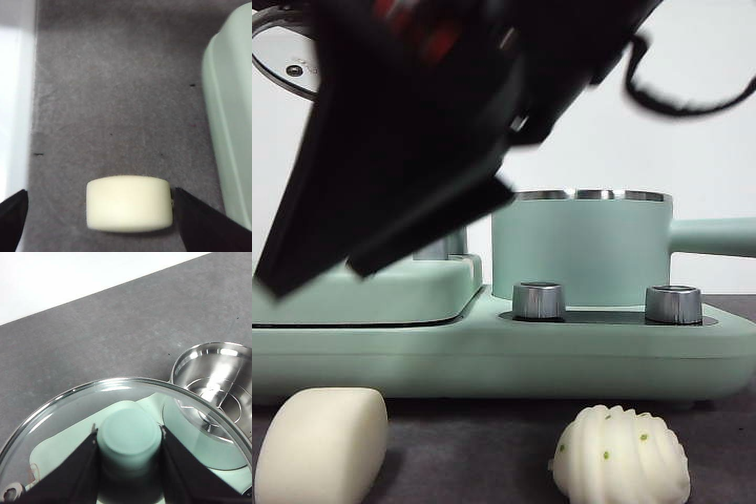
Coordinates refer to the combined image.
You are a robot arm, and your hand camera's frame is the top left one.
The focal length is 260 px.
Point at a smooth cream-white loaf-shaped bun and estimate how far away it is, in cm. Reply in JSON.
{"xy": [128, 203], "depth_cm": 17.5}
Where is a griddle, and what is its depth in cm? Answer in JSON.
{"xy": [249, 112], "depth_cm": 14.7}
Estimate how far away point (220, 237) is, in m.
0.082
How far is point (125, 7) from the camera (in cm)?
28.0
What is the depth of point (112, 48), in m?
0.261
